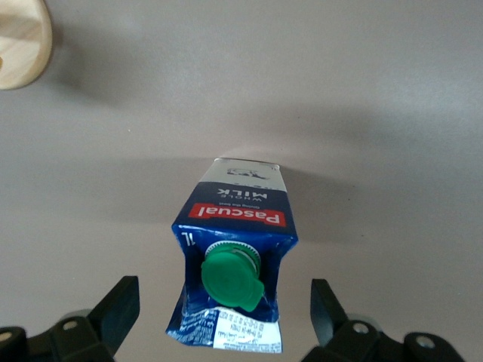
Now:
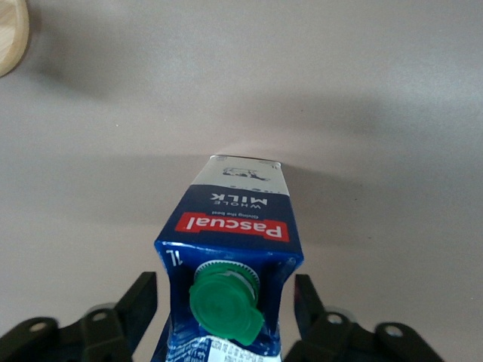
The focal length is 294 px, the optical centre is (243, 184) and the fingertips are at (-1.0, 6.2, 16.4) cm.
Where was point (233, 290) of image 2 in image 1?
[238, 265]
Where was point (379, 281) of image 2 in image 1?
[373, 276]
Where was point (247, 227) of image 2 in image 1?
[249, 215]
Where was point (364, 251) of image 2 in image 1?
[358, 248]
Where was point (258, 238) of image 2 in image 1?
[259, 223]
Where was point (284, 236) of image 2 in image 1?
[281, 222]
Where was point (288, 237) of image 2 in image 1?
[285, 223]
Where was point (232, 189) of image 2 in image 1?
[235, 186]
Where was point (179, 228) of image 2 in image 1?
[192, 215]
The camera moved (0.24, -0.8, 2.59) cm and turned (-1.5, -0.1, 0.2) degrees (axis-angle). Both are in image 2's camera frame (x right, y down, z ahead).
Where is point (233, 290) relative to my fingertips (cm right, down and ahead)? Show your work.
Same point in image 1: (238, 265)
Lens distortion: small
With the camera's turn undone = (238, 265) rotated by (1.5, 0.1, -0.2) degrees = (239, 257)
Shift in y = 257 - 290 = -33 px
Pixels from centre = 257 - 184 = 73 px
Depth = (focal length * move down - pixels from centre * move ahead) / shift = (294 * (-0.8) - 73 * 2.59) / (-33) = (-235.2 - 189.07) / (-33) = -424.27 / (-33) = 12.9 cm
Right of the camera = (x - centre x) * depth / focal length = (233 - 243) * 12.9 / 294 = -0.4 cm
Down from the camera = (y - centre y) * depth / focal length = (290 - 184) * 12.9 / 294 = 4.7 cm
Offset = (right, down, depth) - fingertips = (-0.4, 4.7, 12.9) - (-1.0, 6.2, 16.4) = (0.6, -1.5, -3.5) cm
If I closed now, would that point be between the fingertips? no
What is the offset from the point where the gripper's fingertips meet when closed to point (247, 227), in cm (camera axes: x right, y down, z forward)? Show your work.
Same point in image 1: (249, 215)
Lens distortion: small
With the camera's turn undone = (249, 215) rotated by (1.5, 0.1, -0.2) degrees = (250, 207)
Shift in y = 207 - 227 = -20 px
Pixels from centre = 207 - 184 = 23 px
Depth = (focal length * move down - pixels from centre * move ahead) / shift = (294 * (-0.8) - 23 * 2.59) / (-20) = (-235.2 - 59.57) / (-20) = -294.77 / (-20) = 14.7 cm
Right of the camera = (x - centre x) * depth / focal length = (247 - 243) * 14.7 / 294 = 0.2 cm
Down from the camera = (y - centre y) * depth / focal length = (227 - 184) * 14.7 / 294 = 2.1 cm
Offset = (right, down, depth) - fingertips = (0.2, 2.1, 14.7) - (-1.0, 6.2, 16.4) = (1.2, -4.1, -1.7) cm
If I closed now, would that point be between the fingertips? no
